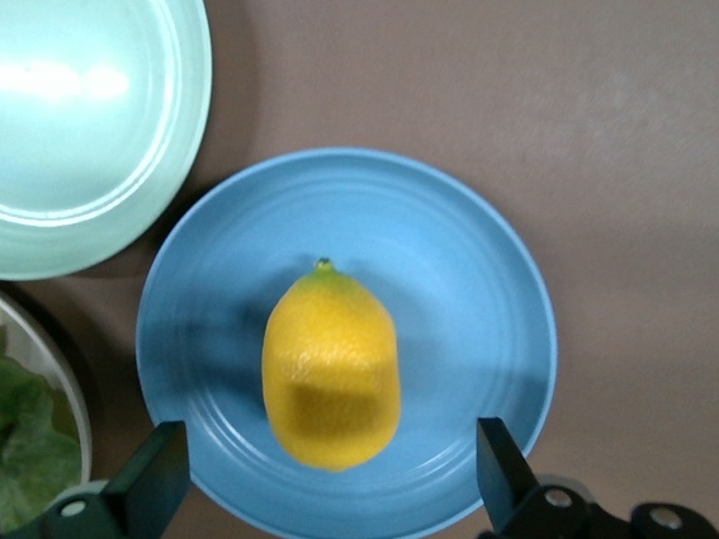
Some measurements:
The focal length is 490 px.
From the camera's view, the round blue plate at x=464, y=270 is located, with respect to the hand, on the right.
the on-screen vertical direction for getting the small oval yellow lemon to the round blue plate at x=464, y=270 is up
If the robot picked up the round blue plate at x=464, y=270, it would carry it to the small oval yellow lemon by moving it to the left in the frame.
